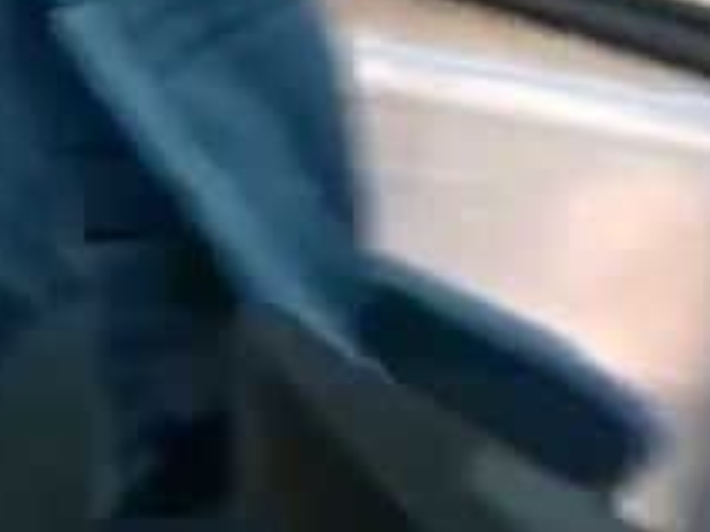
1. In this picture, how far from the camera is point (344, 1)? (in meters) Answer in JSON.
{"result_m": 0.408}
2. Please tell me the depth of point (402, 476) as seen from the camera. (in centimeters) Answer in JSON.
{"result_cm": 7.4}
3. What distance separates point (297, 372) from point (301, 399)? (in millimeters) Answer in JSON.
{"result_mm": 4}
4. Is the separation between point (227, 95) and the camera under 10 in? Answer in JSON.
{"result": true}
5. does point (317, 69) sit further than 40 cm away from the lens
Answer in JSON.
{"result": false}
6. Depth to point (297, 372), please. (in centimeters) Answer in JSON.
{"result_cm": 9.1}
